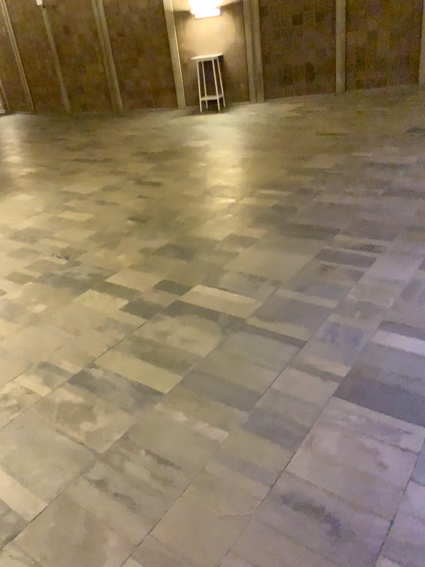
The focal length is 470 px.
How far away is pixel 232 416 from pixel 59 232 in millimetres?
3288

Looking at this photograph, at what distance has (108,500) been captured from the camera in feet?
6.36

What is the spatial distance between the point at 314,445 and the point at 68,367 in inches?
58.9

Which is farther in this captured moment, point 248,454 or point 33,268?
point 33,268

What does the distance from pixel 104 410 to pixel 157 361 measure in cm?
45

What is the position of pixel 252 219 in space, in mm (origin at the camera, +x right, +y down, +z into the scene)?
(397, -564, 4574)

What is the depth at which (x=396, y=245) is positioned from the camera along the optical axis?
3691 mm

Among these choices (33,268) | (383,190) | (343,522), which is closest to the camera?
(343,522)

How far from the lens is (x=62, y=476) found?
2.08 m

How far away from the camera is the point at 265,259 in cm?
378

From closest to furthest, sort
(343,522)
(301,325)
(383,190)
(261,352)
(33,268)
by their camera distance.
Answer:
(343,522), (261,352), (301,325), (33,268), (383,190)

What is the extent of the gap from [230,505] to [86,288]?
227cm

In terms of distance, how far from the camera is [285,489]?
6.20ft

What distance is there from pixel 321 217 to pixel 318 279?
1215mm

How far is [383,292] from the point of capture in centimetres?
311

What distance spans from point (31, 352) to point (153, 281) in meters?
1.07

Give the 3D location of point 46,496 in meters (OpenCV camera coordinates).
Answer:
(-0.70, 0.93, 1.99)

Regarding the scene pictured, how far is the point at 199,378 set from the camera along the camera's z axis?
2.56 metres

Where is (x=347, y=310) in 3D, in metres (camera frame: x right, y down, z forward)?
(0.86, 0.21, 2.98)

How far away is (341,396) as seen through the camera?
2.31 meters

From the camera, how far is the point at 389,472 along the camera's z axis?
6.25 feet

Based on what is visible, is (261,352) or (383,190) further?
(383,190)
